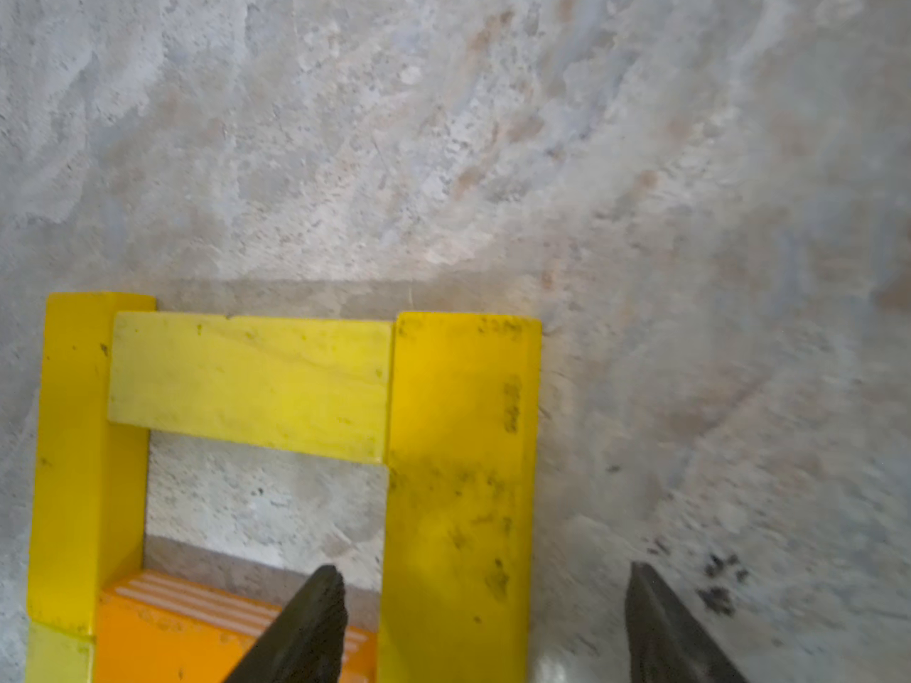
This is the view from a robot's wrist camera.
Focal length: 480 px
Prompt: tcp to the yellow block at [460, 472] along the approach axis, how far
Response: 0.5 inches

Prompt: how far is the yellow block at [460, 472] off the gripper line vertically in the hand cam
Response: up by 0.6 inches

